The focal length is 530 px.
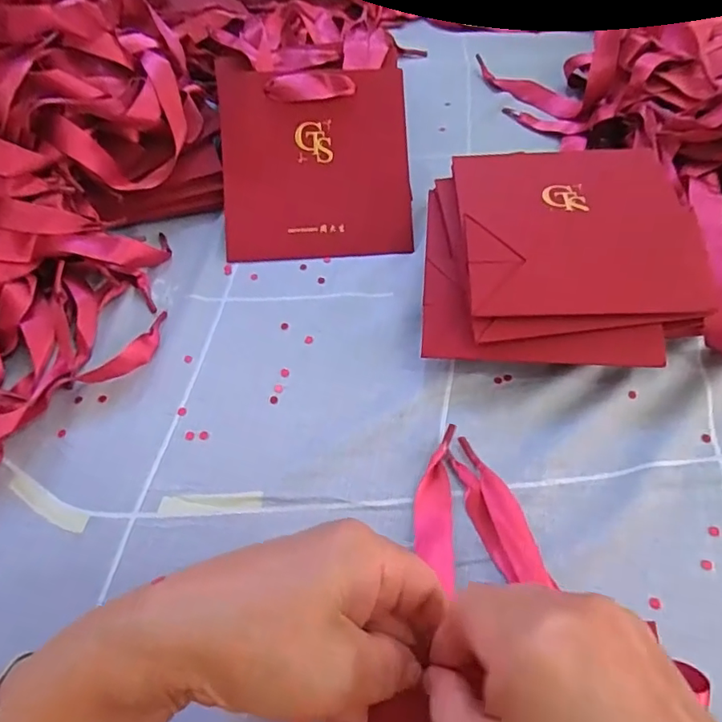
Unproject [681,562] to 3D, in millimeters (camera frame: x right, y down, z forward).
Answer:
(165, 104, 274)

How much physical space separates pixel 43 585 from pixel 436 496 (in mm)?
214

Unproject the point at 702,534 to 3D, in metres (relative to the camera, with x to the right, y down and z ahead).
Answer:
(0.181, 0.092, 0.281)

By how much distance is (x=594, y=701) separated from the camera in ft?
0.475

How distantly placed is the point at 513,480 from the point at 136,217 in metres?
0.327

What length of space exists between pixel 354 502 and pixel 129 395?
0.160 m

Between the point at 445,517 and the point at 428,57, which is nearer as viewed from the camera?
the point at 445,517

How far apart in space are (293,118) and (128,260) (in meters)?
0.162

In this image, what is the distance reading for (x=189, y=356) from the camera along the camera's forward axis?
351 mm

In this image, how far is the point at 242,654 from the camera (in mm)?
167

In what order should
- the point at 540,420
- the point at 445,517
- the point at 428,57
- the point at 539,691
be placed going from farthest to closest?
the point at 428,57, the point at 540,420, the point at 445,517, the point at 539,691

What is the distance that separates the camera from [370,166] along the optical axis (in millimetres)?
408

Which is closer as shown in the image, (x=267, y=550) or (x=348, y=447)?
(x=267, y=550)

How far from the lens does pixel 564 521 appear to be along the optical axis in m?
0.284

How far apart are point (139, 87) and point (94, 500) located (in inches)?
11.81

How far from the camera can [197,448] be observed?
1.038 ft

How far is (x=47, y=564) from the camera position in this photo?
0.283 m

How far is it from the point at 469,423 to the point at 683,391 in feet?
0.440

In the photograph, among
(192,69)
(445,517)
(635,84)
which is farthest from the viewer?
(192,69)

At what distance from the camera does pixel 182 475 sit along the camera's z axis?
0.309 meters

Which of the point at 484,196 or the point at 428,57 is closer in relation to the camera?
the point at 484,196

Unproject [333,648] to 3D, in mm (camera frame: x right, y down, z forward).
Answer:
(-9, 94, 173)

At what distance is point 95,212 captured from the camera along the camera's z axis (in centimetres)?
39.6
